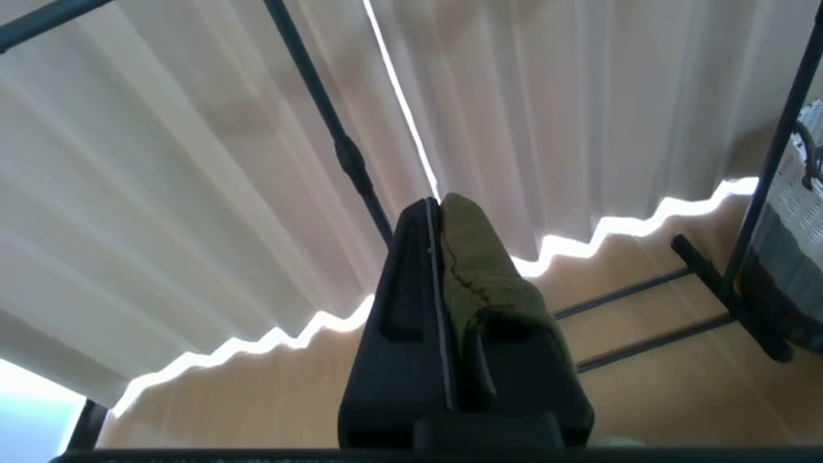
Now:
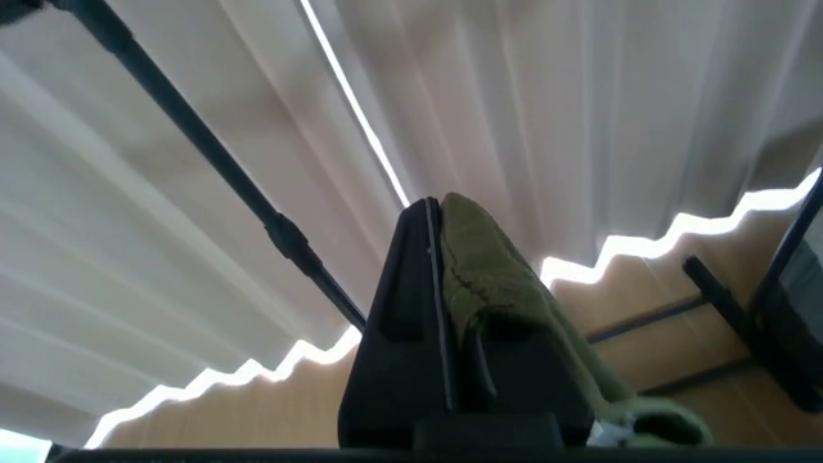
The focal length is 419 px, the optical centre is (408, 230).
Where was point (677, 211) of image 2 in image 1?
[662, 195]
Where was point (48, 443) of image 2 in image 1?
[83, 398]
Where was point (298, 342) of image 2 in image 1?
[319, 313]
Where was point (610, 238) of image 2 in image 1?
[603, 219]
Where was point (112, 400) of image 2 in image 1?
[143, 363]
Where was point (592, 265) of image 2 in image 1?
[587, 241]
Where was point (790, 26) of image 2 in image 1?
[749, 28]
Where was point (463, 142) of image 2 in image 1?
[480, 117]
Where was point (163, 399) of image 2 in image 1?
[190, 365]
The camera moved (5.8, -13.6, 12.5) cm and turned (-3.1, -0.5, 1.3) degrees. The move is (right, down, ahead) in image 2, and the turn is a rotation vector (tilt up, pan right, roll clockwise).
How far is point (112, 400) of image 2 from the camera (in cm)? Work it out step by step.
Same point in image 1: (143, 363)
Lens distortion: small
Without the rotation = (143, 363) rotated by (3.1, 0.5, -1.3) degrees = (155, 344)
Disparity in y = 344 - 400 = -56 px
Pixels from centre = 344 - 230 = 114 px
Depth = (focal length * move down - pixels from centre * move ahead) / disparity = (419 * (-13.6) - 114 * 12.5) / (-56) = (-5698.4 - 1425) / (-56) = -7123.4 / (-56) = 127.2 cm
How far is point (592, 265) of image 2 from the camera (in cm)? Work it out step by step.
Same point in image 1: (587, 241)
Lens distortion: small
Without the rotation = (587, 241) rotated by (3.1, 0.5, -1.3) degrees = (591, 214)
Disparity in y = 214 - 265 = -51 px
Pixels from centre = 214 - 230 = -16 px
Depth = (focal length * move down - pixels from centre * move ahead) / disparity = (419 * (-13.6) - (-16) * 12.5) / (-51) = (-5698.4 - (-200)) / (-51) = -5498.4 / (-51) = 107.8 cm
